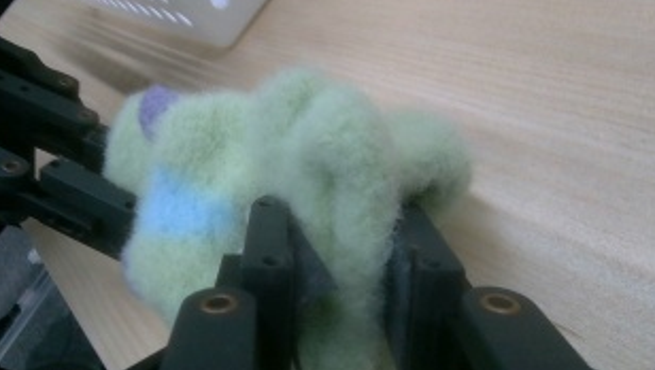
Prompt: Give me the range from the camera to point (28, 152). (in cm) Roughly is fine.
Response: 17 cm

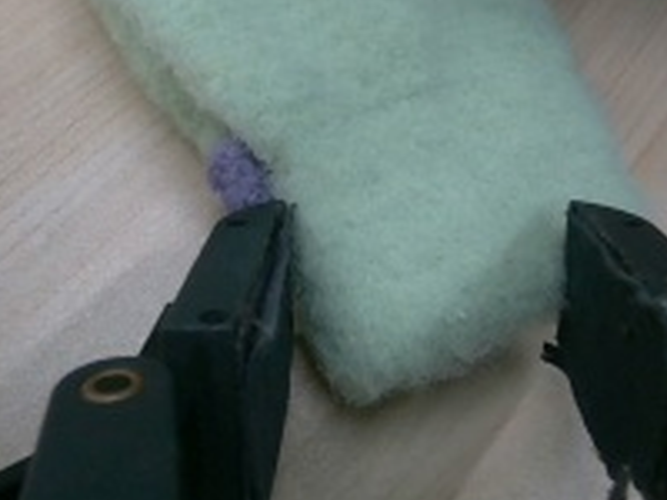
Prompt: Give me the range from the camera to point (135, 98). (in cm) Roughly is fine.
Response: 13 cm

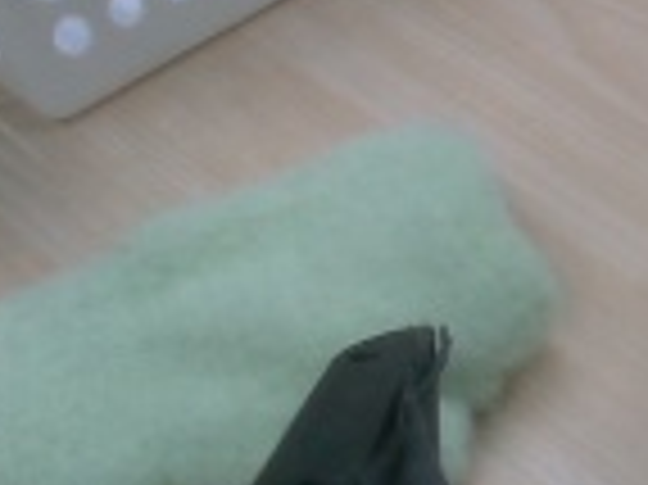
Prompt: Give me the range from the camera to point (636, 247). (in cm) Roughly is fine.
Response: 22 cm

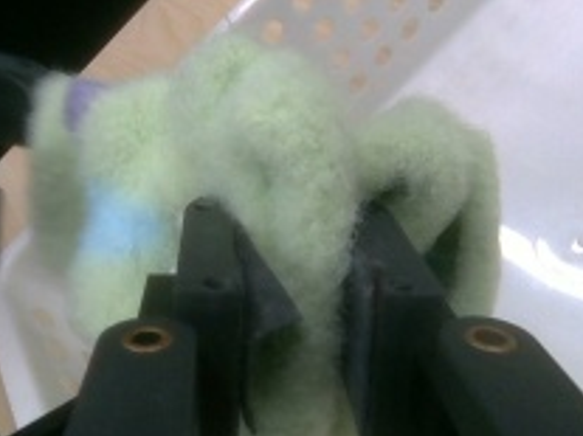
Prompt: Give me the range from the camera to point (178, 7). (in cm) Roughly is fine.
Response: 36 cm

